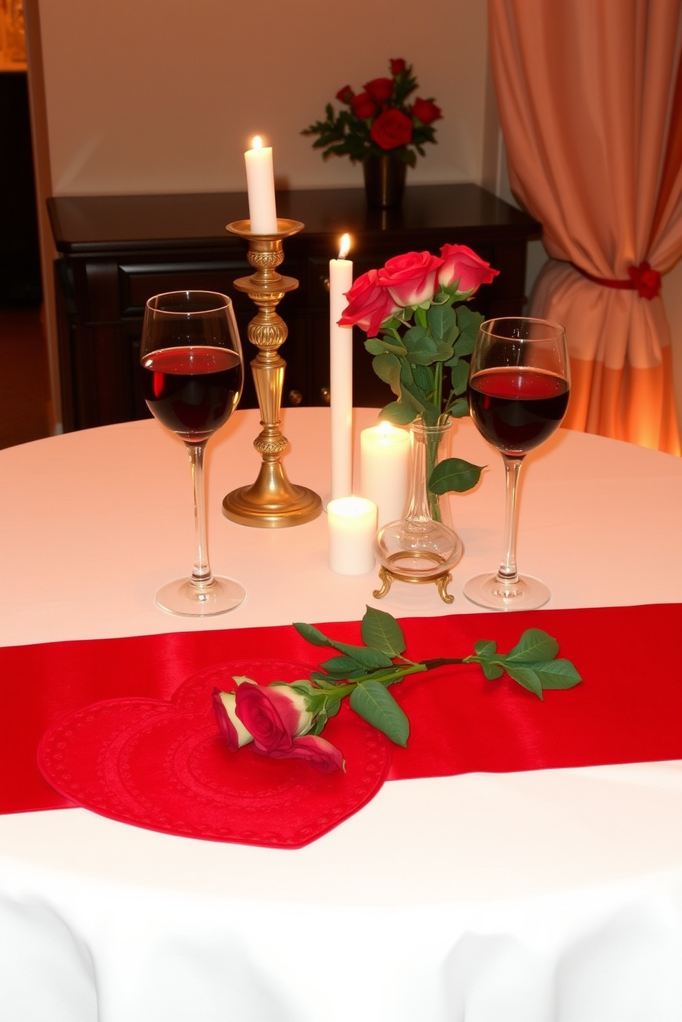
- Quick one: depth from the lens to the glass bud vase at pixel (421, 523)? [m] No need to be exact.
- 1.3 m
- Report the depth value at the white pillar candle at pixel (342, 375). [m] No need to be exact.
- 1.4 m
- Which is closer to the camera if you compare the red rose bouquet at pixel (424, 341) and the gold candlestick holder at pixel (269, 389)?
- the red rose bouquet
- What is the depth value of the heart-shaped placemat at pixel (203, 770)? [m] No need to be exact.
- 1.1 m
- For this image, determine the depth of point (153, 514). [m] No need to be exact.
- 1.4 m
